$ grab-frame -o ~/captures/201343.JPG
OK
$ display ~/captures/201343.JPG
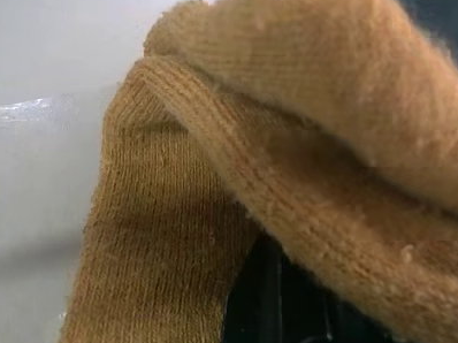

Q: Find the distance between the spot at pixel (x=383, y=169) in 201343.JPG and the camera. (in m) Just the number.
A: 0.055
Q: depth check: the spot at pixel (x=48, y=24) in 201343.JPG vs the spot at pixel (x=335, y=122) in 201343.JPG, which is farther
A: spot at pixel (x=48, y=24) in 201343.JPG
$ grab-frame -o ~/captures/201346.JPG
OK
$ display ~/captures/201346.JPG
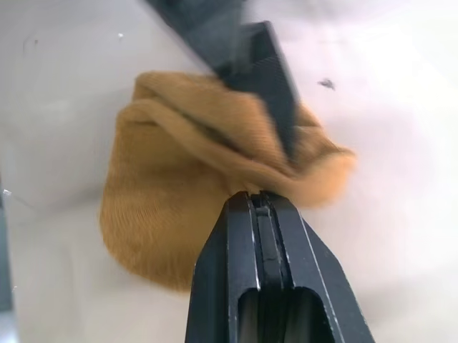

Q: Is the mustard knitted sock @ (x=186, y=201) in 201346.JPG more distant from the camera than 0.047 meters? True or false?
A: True
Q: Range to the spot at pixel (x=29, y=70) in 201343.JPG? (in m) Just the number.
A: 0.118
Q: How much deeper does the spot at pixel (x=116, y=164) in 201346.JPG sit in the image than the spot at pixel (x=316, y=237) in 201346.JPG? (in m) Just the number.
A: 0.045
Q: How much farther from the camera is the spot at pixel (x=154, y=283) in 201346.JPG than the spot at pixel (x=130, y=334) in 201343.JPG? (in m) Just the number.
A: 0.030
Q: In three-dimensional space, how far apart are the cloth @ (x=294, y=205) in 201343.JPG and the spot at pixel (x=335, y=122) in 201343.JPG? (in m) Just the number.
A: 0.012
